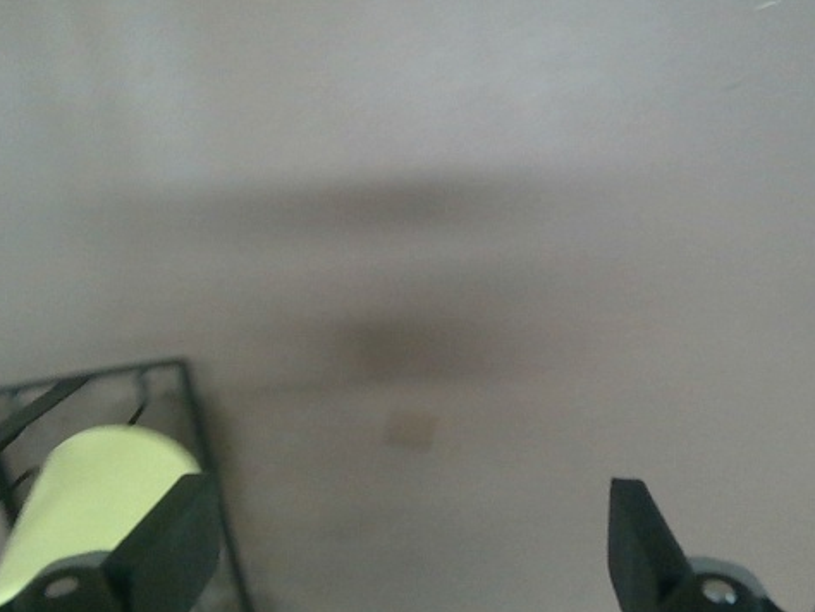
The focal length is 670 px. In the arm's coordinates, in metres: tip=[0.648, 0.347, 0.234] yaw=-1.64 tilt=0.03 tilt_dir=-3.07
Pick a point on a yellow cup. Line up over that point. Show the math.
Yellow cup: at (90, 499)
Spot straight below the gripper: (439, 293)
Error right in the picture ≈ -0.156 m
Error up in the picture ≈ -0.069 m
Picture right, in the arm's axes = (cos(yaw), sin(yaw)) = (cos(-1.64), sin(-1.64)) = (-0.069, -0.998)
Picture up, in the arm's axes = (-sin(yaw), cos(yaw)) = (0.998, -0.069)
Move = error right * picture right + error up * picture up = -0.156 * (-0.069, -0.998) + (-0.069) * (0.998, -0.069) = (-0.058, 0.160) m
Goal = tip + move = (0.648, 0.347) + (-0.058, 0.160) = (0.590, 0.507) m
Length of the move = sqrt((-0.058)^2 + 0.160^2) = 0.170 m
Already lined up (within 0.02 m)? 0.170 >= 0.02, so no
